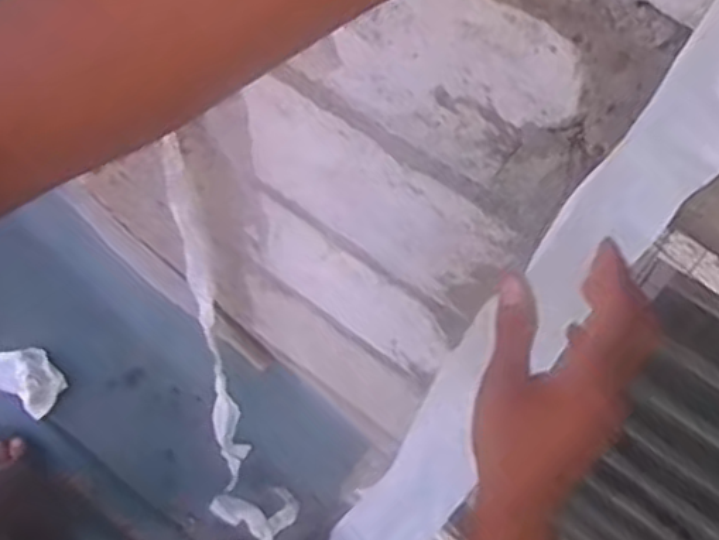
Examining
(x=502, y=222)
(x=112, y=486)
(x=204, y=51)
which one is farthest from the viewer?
(x=112, y=486)

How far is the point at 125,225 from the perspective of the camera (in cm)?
136.7

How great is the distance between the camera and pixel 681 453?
3.596 ft

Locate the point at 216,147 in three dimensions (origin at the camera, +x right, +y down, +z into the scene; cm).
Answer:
(-15.9, -13.6, 101.3)

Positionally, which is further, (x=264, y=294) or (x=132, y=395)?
(x=132, y=395)

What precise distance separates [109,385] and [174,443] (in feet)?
0.460

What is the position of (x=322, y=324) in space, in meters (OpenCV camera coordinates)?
(-0.048, 0.071, 1.182)

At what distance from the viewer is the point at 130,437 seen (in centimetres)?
145.5

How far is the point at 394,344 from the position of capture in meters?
1.047

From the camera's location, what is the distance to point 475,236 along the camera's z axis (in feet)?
2.602

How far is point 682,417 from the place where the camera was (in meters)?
1.064

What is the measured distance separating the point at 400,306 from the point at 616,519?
46.7 cm

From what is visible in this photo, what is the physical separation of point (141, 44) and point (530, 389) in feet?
0.893

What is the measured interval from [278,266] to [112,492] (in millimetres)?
532

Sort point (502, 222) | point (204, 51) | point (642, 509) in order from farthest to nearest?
point (642, 509), point (502, 222), point (204, 51)

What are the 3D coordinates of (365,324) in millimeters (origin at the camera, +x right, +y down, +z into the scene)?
(7, 64, 1063)

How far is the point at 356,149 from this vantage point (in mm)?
814

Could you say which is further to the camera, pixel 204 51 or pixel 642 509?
pixel 642 509

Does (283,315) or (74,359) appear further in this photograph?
(74,359)

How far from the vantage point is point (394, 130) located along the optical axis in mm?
752

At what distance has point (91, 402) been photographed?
1.452 m

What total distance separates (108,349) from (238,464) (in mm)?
278

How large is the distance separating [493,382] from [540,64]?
229mm
